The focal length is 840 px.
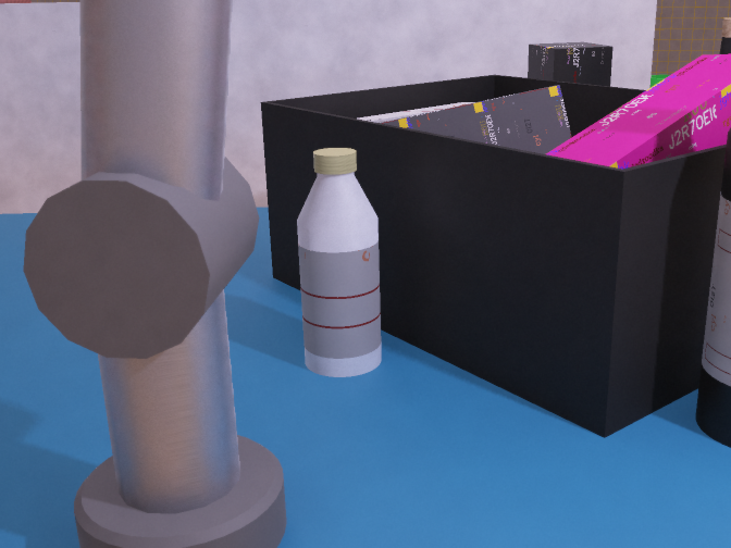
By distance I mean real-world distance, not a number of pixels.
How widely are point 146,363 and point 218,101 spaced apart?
4.75 inches

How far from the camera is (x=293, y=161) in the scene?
0.75 metres

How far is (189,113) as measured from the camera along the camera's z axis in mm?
350

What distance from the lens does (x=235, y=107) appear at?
4.051ft

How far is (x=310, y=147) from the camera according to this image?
0.72m

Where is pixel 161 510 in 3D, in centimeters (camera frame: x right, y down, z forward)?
(-9.8, 11.3, 40.7)

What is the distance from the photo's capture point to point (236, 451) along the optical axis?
16.81 inches

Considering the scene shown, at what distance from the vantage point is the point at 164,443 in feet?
1.29

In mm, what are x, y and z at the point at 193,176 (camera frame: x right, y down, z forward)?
(-73, -41, 361)

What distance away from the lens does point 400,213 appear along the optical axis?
0.64m

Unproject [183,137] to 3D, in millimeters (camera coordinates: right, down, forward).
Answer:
(-75, -57, 352)

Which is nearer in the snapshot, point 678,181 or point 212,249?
point 212,249

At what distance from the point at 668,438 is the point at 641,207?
14.9 cm

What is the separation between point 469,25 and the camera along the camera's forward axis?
119.7 cm

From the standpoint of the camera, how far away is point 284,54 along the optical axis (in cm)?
121.0

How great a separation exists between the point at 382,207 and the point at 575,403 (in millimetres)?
219

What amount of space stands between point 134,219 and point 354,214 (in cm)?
25.6

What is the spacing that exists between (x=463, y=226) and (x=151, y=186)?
0.29 metres

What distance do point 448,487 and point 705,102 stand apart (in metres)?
0.31
